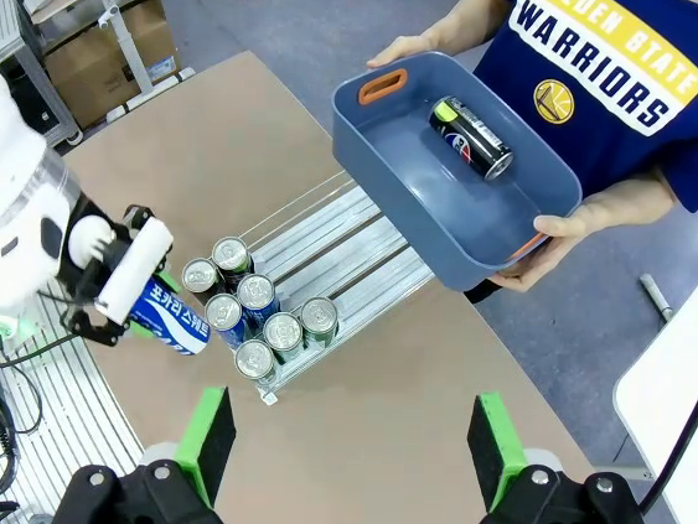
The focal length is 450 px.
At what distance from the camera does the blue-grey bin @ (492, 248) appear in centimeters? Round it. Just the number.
53
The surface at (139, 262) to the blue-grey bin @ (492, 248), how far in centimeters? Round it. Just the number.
41
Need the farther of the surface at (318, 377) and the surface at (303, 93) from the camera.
surface at (303, 93)
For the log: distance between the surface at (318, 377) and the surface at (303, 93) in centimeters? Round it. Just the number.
161
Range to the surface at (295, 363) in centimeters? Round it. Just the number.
70
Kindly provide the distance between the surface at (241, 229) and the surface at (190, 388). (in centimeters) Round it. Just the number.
29
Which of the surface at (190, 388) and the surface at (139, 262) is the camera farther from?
surface at (190, 388)
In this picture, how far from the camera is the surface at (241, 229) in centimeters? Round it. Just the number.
78
